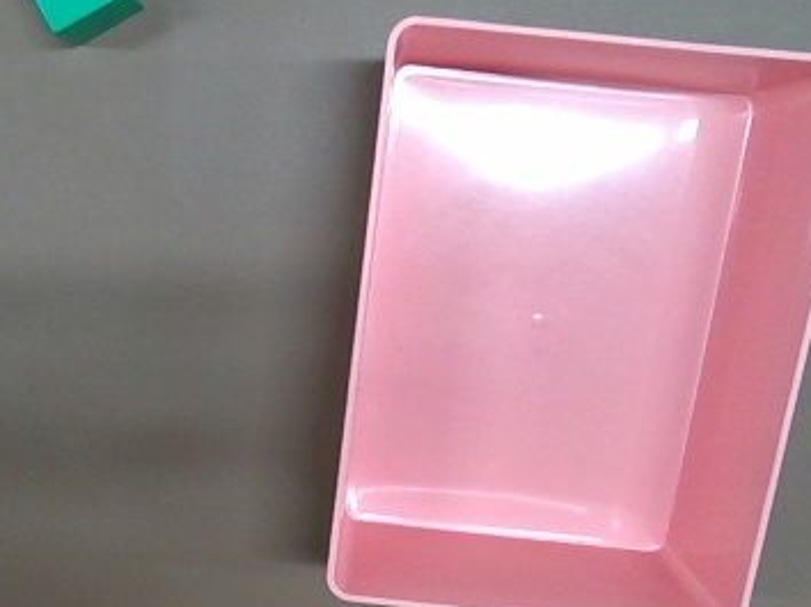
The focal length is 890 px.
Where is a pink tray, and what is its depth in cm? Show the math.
Position in the image: (608, 209)
Edge pixels: (361, 301), (805, 352)
Size in pixels = √((805 - 361)² + (352 - 301)²) = 447 px
Physical size ≈ 25.5 cm
Distance = focal length · physical size / size in pixels = 890 · 25.5 / 447 = 50.8 cm
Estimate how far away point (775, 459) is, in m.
0.492
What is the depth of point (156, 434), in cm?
60.6
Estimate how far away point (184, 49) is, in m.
0.546
